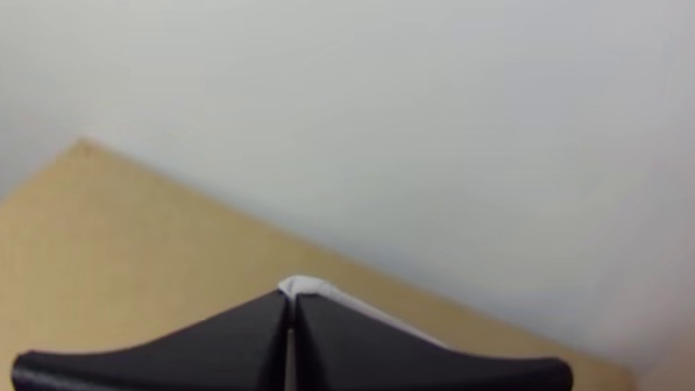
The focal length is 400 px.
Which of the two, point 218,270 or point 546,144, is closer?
point 218,270

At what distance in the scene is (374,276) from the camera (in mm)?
552

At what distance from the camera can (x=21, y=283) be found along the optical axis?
0.846 ft

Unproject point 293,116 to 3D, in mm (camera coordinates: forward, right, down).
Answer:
(479, -64, -95)

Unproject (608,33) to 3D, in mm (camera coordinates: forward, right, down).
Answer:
(435, 368, -217)

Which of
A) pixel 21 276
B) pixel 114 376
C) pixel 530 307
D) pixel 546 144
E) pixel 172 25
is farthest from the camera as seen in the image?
pixel 530 307

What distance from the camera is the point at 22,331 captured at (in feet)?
0.75

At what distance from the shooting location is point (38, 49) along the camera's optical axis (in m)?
0.40

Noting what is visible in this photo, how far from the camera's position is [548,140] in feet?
1.68

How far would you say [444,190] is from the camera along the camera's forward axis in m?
0.54

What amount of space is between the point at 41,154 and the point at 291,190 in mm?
387

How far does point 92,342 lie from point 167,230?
0.17m

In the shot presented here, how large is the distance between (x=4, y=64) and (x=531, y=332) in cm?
101.1

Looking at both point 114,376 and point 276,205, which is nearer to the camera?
point 114,376

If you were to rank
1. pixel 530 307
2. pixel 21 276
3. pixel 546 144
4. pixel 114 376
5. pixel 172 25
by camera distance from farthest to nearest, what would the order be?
pixel 530 307 > pixel 546 144 > pixel 172 25 > pixel 21 276 > pixel 114 376

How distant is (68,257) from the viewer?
0.31 metres

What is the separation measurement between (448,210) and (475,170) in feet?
0.22

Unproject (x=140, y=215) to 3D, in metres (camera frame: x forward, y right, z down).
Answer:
(0.411, -0.232, 0.024)

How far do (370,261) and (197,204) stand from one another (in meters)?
0.26

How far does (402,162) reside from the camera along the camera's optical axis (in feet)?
1.70

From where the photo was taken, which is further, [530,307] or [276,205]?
[530,307]

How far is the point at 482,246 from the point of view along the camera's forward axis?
589 millimetres

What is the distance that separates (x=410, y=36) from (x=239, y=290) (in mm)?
342
